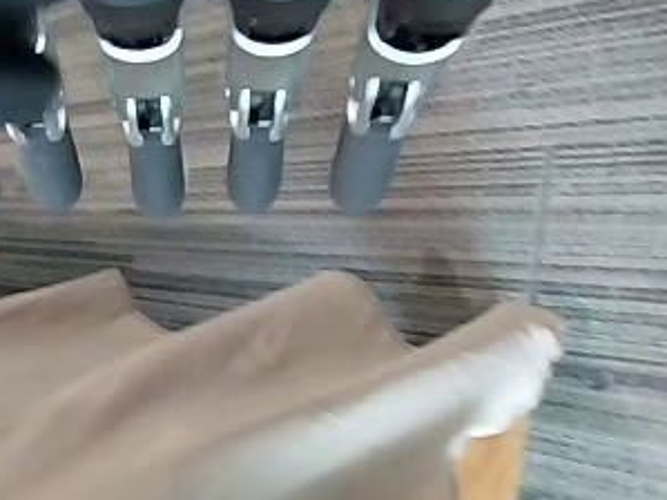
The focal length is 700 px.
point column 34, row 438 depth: 278 mm
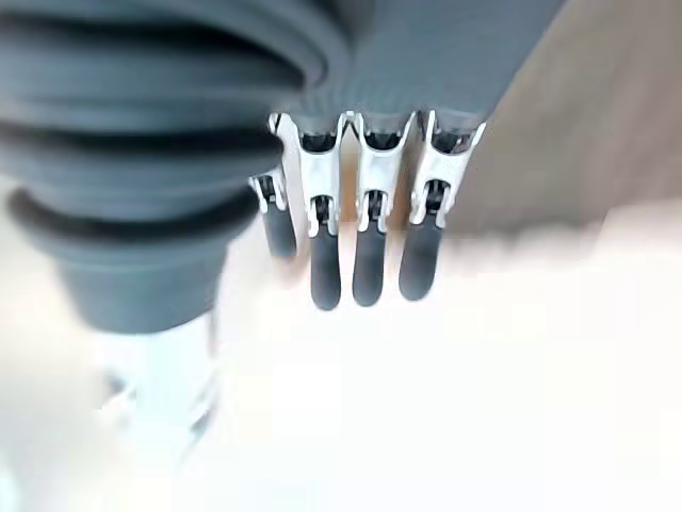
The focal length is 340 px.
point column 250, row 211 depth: 120 mm
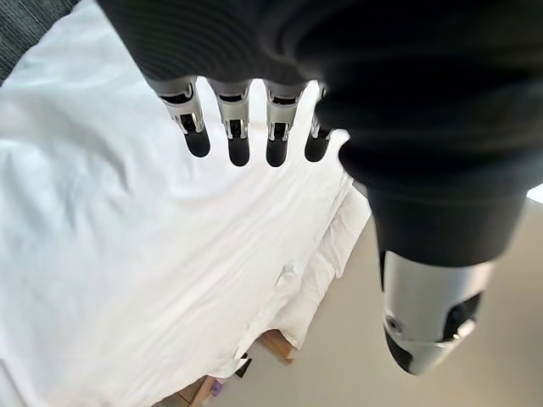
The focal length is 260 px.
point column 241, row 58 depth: 72 mm
